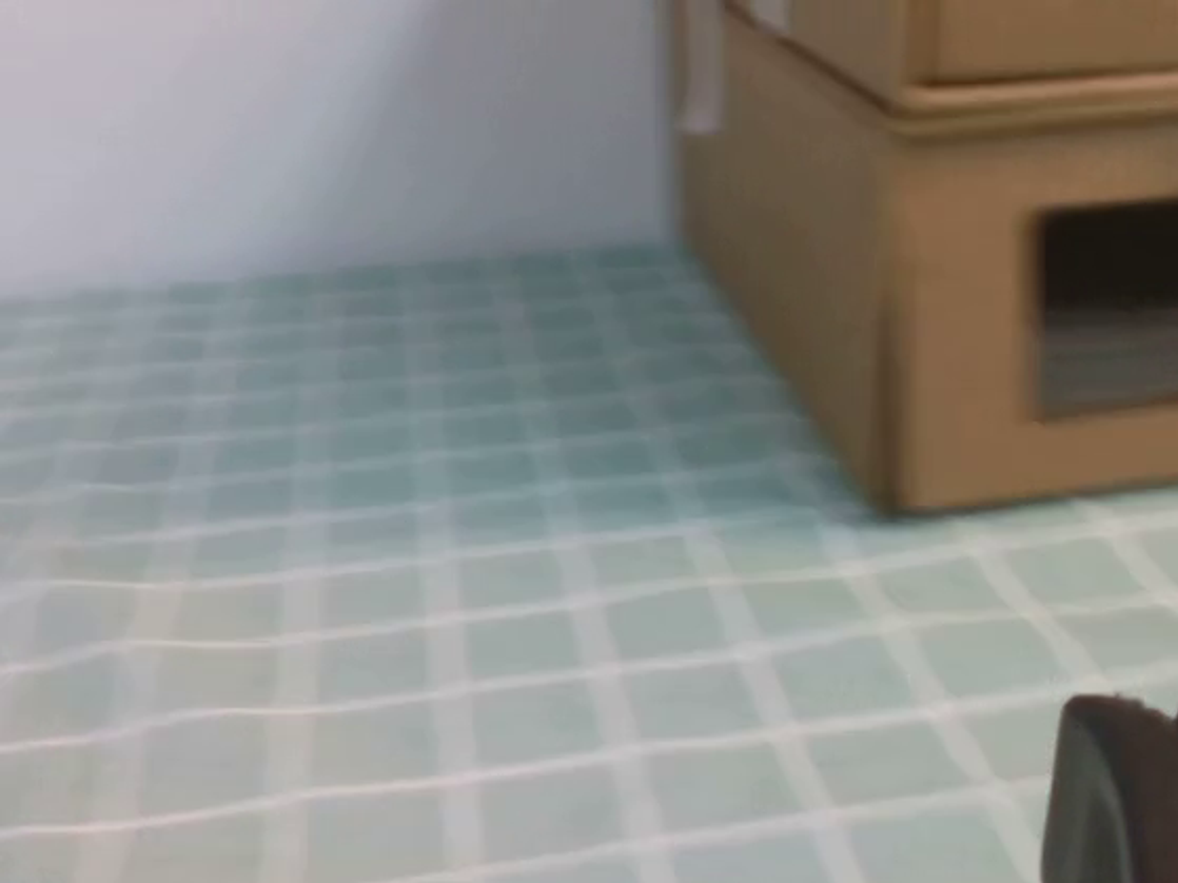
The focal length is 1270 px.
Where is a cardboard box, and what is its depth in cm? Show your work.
Pixel: (911, 275)
Opposite edges: (975, 505), (1049, 118)
Span in the image = sqrt((1049 - 975)^2 + (505 - 118)^2) = 394 px
True span: about 13.1 cm
Distance = focal length * true span / span in the image = 1270 * 13.1 / 394 = 42.2 cm
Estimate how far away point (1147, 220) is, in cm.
43.4
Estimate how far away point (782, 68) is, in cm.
50.5
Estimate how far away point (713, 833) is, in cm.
33.0
